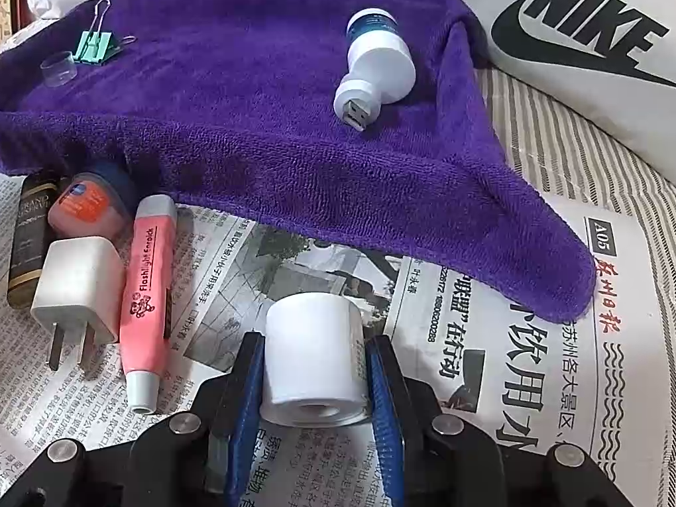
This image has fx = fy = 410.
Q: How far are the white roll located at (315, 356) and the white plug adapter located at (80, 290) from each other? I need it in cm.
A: 7.6cm
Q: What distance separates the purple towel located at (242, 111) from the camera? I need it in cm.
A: 20.9cm
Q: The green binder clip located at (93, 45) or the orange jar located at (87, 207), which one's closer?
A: the orange jar
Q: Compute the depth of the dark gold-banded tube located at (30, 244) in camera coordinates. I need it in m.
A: 0.141m
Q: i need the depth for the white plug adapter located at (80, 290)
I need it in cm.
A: 11.2cm
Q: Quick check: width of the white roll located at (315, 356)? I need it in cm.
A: 2.6cm
